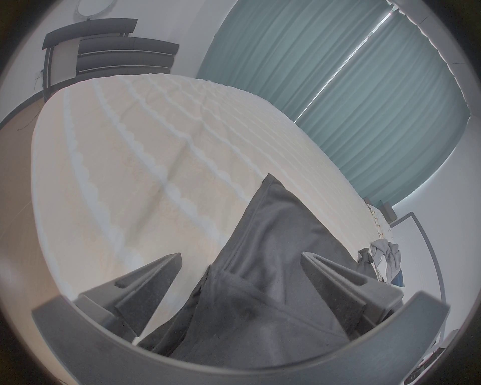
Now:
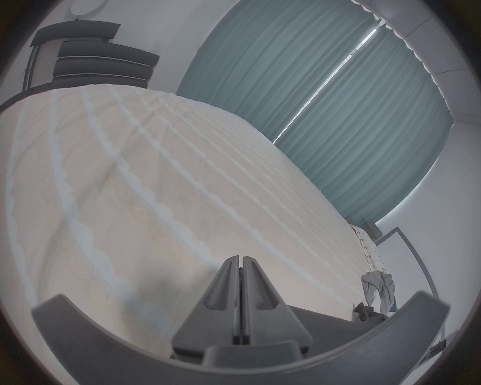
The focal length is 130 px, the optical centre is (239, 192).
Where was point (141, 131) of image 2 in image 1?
[205, 108]
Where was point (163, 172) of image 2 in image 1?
[228, 132]
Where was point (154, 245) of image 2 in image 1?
[235, 162]
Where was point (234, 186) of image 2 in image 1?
[268, 146]
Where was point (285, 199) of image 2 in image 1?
[303, 162]
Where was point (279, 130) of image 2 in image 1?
[299, 111]
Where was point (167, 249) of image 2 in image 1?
[241, 165]
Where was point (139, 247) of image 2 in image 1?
[228, 161]
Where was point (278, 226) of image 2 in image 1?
[298, 175]
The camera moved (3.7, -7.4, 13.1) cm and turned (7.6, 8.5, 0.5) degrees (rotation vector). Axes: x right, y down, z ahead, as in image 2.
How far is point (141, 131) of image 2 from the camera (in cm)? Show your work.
Match in image 1: (205, 108)
Lens distortion: too large to triangulate
Estimated depth: about 18.7 cm
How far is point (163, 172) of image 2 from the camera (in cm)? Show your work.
Match in image 1: (228, 132)
Lens distortion: too large to triangulate
Estimated depth: about 16.5 cm
